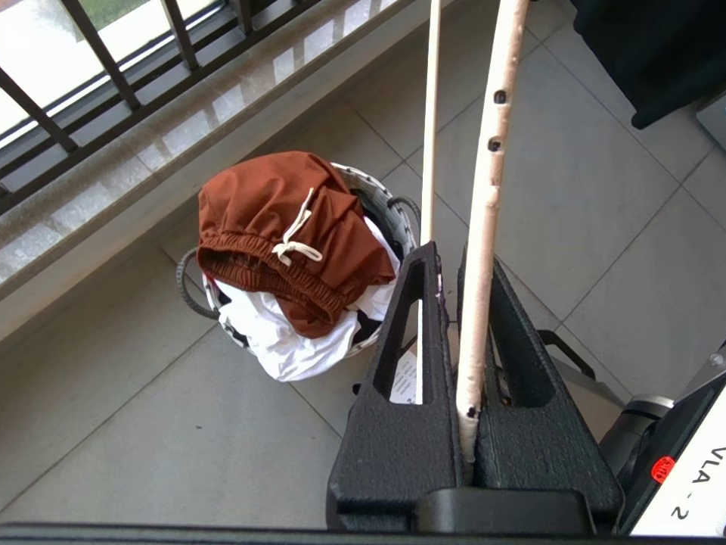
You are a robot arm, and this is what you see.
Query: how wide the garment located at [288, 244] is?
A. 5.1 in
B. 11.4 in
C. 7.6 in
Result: B
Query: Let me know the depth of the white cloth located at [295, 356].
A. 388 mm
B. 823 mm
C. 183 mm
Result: B
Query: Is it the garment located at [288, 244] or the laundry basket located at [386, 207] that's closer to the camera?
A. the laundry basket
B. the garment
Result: B
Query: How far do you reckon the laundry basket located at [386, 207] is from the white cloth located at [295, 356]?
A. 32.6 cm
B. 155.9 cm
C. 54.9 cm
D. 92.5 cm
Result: A
